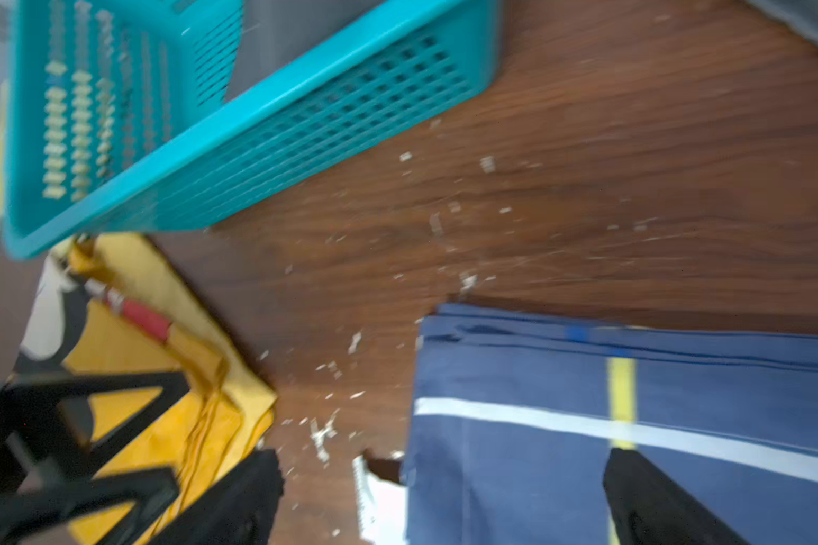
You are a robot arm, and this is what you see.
From where this photo was taken, how far away is the basket located at (409, 60), in cm?
15.6 centimetres.
in gripper frame, up/down to the basket located at (409, 60), in cm?
Up 9.5 centimetres.
